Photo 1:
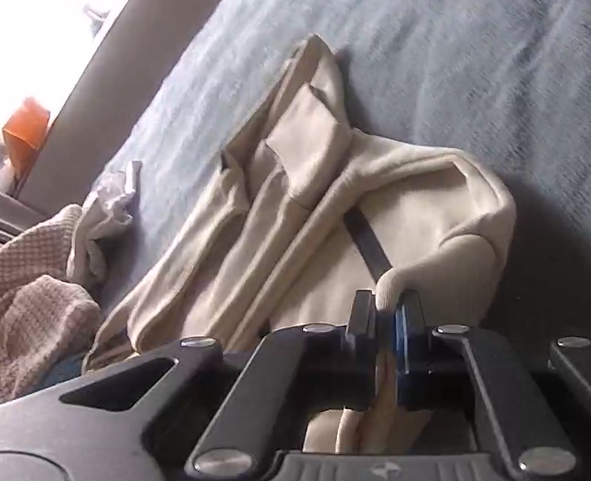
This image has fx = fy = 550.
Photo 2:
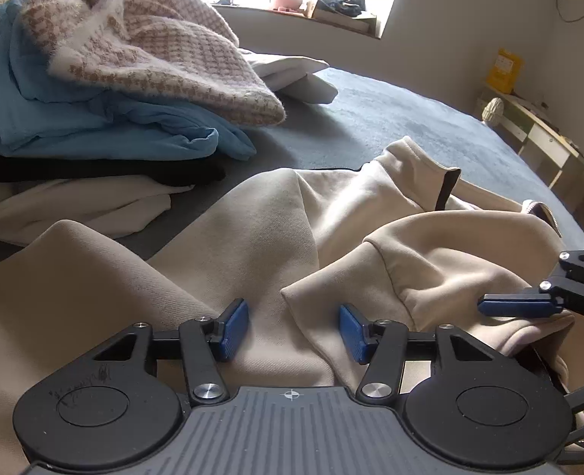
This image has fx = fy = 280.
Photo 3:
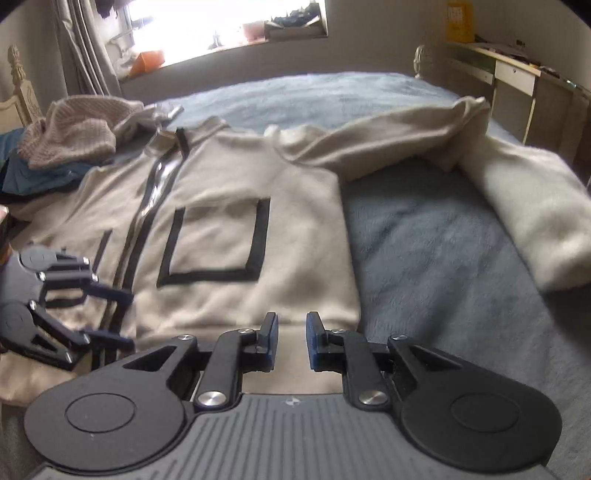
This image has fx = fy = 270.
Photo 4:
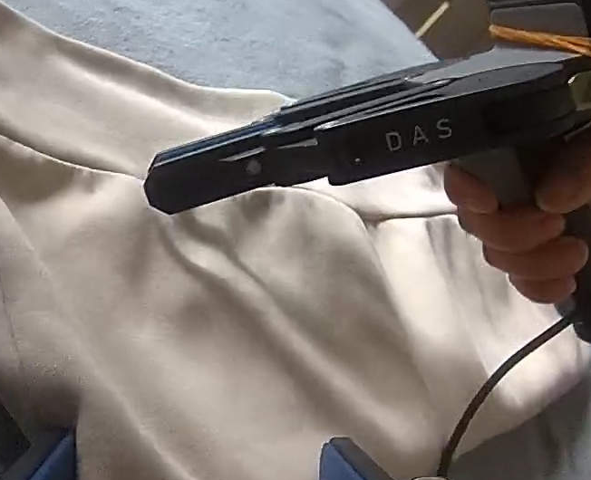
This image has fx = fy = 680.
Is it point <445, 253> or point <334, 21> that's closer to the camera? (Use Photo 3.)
point <445, 253>
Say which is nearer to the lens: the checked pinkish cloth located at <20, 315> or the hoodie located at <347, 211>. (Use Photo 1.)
the hoodie
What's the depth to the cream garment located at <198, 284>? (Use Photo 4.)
9 in
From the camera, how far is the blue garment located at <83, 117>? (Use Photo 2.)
6 in
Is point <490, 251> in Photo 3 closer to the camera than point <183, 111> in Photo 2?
no
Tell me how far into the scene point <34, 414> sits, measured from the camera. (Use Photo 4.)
6 in
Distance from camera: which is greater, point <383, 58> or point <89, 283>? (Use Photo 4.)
point <383, 58>
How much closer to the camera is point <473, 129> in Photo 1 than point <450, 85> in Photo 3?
38 in
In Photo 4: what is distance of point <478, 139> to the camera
8 in
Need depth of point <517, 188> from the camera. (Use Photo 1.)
10 in
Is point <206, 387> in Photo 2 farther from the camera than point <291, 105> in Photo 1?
no
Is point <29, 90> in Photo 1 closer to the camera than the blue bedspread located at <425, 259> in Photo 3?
no
